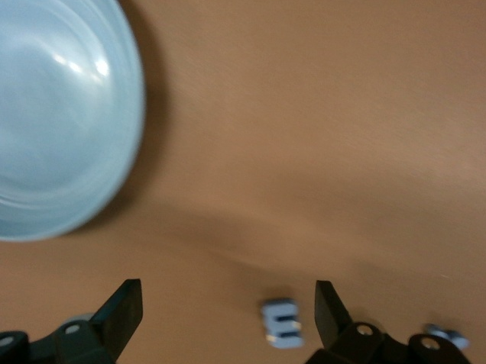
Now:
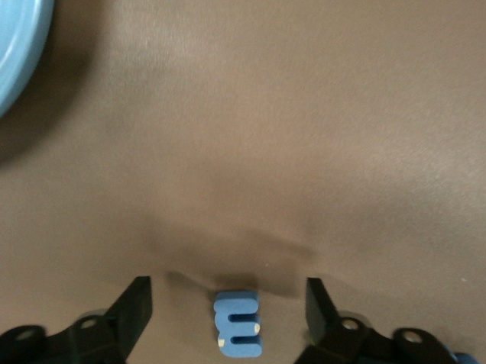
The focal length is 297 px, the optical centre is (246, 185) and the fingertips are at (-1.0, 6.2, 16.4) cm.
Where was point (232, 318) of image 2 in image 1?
[278, 319]
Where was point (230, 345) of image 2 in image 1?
[278, 339]
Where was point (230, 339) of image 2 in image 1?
[277, 335]
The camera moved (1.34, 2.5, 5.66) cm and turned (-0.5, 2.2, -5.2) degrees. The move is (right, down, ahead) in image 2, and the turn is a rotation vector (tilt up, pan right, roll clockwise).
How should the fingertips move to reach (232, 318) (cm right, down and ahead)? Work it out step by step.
In image 1: (278, 319)
Lens distortion: small
With the camera's turn undone = (278, 319) rotated by (0.5, -2.2, 5.2) degrees = (254, 317)
Disparity in x = 254 − 232 = 22 px
Pixels from centre = 254 − 246 = 8 px
Depth = (focal length × move right − pixels from centre × move ahead) / disparity = (297 × 1.34 − 8 × 5.66) / 22 = (397.98 − 45.28) / 22 = 352.7 / 22 = 16.0 cm
Right of the camera = (x − centre x) × depth / focal length = (232 − 246) × 16.0 / 297 = -0.8 cm
Down from the camera = (y − centre y) × depth / focal length = (318 − 185) × 16.0 / 297 = 7.2 cm
From the fingertips = (right, down, depth) − fingertips = (-0.8, 7.2, 16.0) − (-1.0, 6.2, 16.4) = (0.2, 1.0, -0.4) cm
Would the fingertips close on that exact spot? yes
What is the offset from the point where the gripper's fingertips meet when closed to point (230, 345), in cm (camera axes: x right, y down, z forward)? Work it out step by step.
In image 1: (278, 339)
Lens distortion: small
With the camera's turn undone = (278, 339) rotated by (0.5, -2.2, 5.2) degrees = (253, 337)
Disparity in x = 253 − 230 = 23 px
Pixels from centre = 253 − 246 = 7 px
Depth = (focal length × move right − pixels from centre × move ahead) / disparity = (297 × 1.34 − 7 × 5.66) / 23 = (397.98 − 39.62) / 23 = 358.36 / 23 = 15.6 cm
Right of the camera = (x − centre x) × depth / focal length = (230 − 246) × 15.6 / 297 = -0.8 cm
Down from the camera = (y − centre y) × depth / focal length = (345 − 185) × 15.6 / 297 = 8.4 cm
From the fingertips = (right, down, depth) − fingertips = (-0.8, 8.4, 15.6) − (-1.0, 6.2, 16.4) = (0.2, 2.2, -0.8) cm
Would the fingertips close on that exact spot? no
